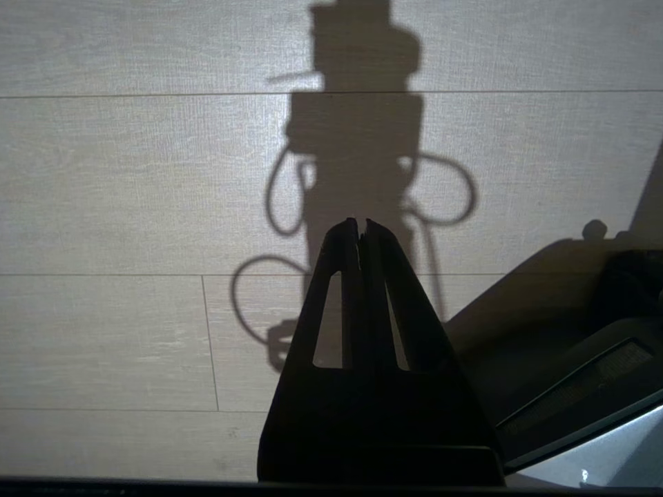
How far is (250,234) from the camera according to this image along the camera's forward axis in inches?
19.65

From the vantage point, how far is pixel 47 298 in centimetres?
52.9

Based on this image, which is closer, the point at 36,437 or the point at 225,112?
the point at 225,112

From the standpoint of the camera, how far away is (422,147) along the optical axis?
46.8cm

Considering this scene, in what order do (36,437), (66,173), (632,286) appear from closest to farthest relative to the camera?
(632,286)
(66,173)
(36,437)

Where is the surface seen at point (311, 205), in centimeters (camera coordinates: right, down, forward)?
(-2.2, -4.7, 48.8)

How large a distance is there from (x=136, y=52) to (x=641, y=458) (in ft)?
1.742

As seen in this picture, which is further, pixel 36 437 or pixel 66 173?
pixel 36 437

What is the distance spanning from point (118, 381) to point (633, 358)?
0.557m

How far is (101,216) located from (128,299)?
104mm

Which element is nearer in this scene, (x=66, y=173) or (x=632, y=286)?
(x=632, y=286)

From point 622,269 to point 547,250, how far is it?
2.90 inches

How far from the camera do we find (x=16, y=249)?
50.7 cm

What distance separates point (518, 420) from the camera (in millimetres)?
348

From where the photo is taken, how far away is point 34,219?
0.494m

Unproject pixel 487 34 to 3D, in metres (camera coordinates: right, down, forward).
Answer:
(0.148, -0.203, 0.431)

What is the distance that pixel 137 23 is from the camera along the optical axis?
426mm

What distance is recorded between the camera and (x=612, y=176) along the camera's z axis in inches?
18.86

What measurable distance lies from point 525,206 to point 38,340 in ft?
1.974

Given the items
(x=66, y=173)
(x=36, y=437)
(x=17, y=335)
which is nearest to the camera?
(x=66, y=173)

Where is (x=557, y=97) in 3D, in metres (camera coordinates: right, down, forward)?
(0.224, -0.149, 0.451)

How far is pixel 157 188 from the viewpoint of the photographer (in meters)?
0.481

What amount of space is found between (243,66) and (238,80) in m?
0.014
